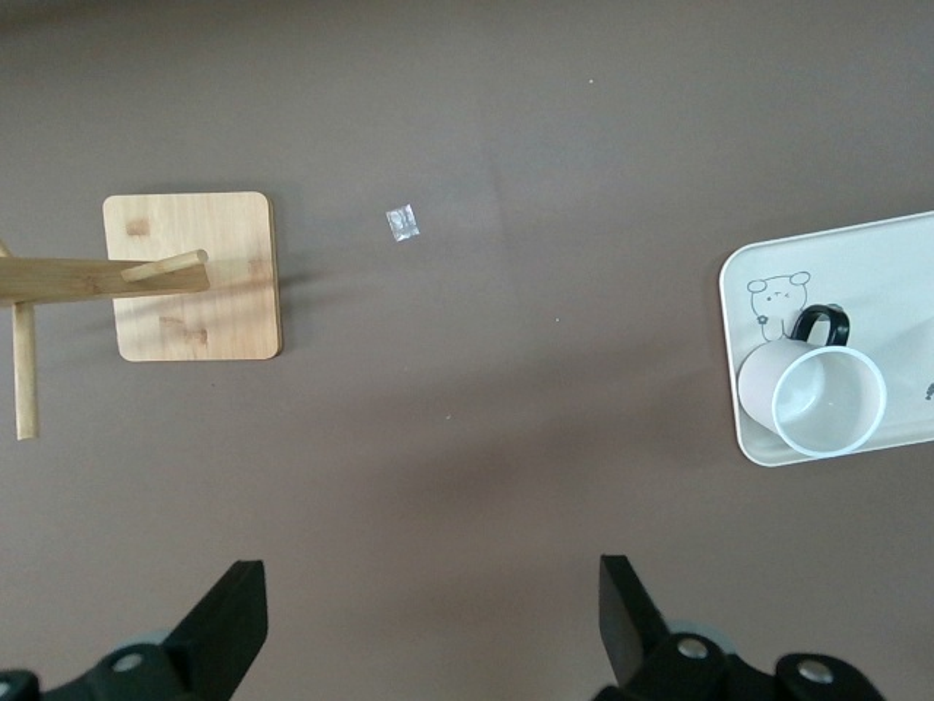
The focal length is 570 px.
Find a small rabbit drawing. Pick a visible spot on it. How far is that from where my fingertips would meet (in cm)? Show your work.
Where the fingertips would meet: at (436, 570), depth ≈ 16.4 cm
Small rabbit drawing: at (778, 301), depth ≈ 53.8 cm
Ahead = object depth - fingertip depth = 53.8 - 16.4 = 37.4 cm
Right of the fingertips ≈ 30.4 cm
Down from the fingertips ≈ -11.5 cm
Total distance = √(ahead² + right² + down²) = √(37.4² + 30.4² + (-11.5)²) = 49.5 cm
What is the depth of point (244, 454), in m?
0.575
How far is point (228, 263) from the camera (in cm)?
53.8
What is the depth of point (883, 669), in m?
0.591
